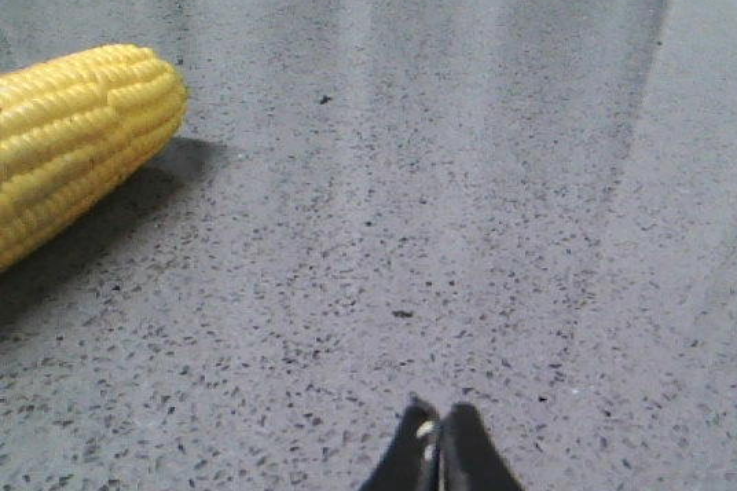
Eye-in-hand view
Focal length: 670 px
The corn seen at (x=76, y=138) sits 15.3 cm from the gripper's fingertips.
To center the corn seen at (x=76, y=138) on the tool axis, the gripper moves 10.8 cm left and 3.6 cm up.
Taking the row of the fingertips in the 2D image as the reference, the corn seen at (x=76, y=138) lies above it.
